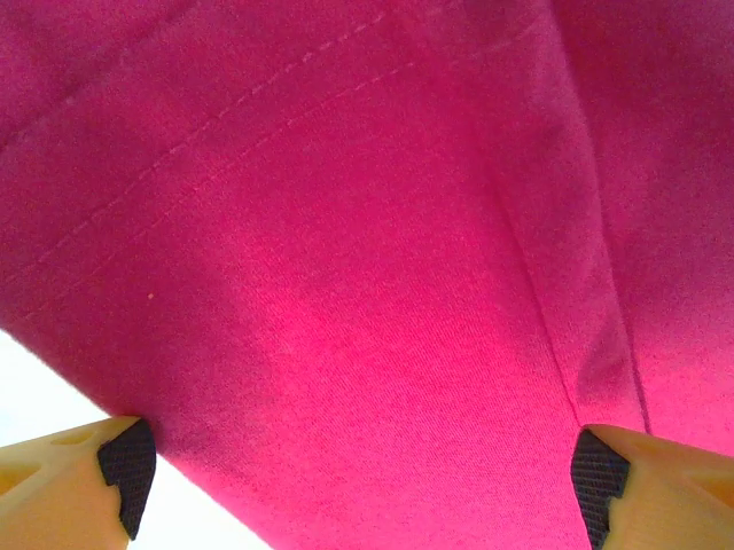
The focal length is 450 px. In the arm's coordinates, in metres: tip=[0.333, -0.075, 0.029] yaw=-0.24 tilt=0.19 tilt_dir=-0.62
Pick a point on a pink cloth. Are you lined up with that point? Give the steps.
Pink cloth: pixel (375, 246)
Spot straight below the gripper: (356, 410)
Gap right in the picture ≈ 0.004 m
Gap up in the picture ≈ 0.040 m
Picture right, in the arm's axes = (cos(yaw), sin(yaw)) = (cos(-0.24), sin(-0.24)) = (0.971, -0.238)
Picture up, in the arm's axes = (-sin(yaw), cos(yaw)) = (0.238, 0.971)
Move = gap right × picture right + gap up × picture up = 0.004 × (0.971, -0.238) + 0.040 × (0.238, 0.971) = (0.013, 0.038) m
New position = tip + move = (0.333, -0.075) + (0.013, 0.038) = (0.346, -0.037) m
Length of the move = √(0.013² + 0.038²) = 0.040 m
Lined up (within 0.02 m)? 0.040 ≥ 0.02, so no
